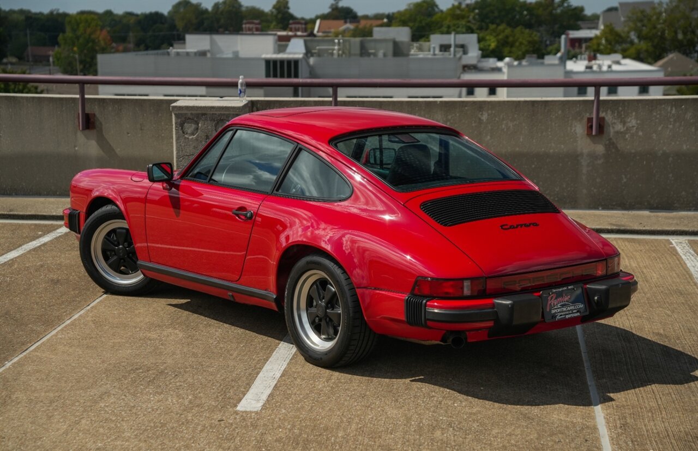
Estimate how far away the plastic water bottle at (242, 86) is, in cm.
887.5
